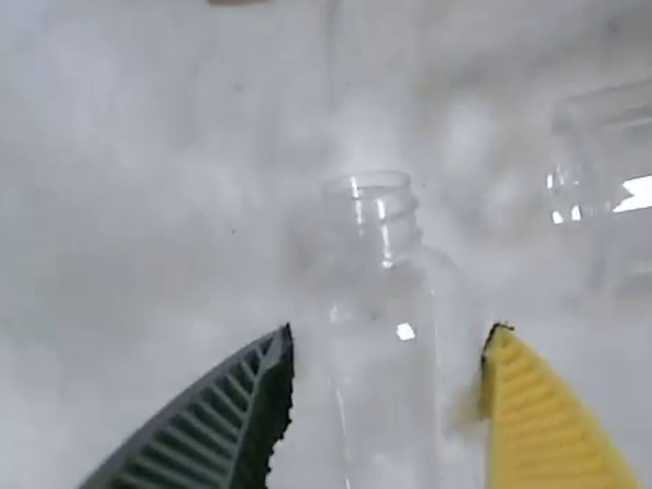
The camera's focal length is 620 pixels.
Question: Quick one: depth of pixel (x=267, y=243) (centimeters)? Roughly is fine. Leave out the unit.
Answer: 15

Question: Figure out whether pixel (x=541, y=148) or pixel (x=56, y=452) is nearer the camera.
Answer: pixel (x=541, y=148)

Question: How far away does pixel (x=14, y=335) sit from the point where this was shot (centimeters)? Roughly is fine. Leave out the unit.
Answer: 16

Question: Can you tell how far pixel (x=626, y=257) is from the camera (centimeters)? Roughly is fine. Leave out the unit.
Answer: 15

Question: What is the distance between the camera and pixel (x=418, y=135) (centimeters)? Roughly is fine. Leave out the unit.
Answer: 14

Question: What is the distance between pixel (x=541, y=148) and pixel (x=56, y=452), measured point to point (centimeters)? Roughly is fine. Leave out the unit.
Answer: 15

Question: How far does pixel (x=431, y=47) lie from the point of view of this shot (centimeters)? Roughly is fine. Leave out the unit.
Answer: 14

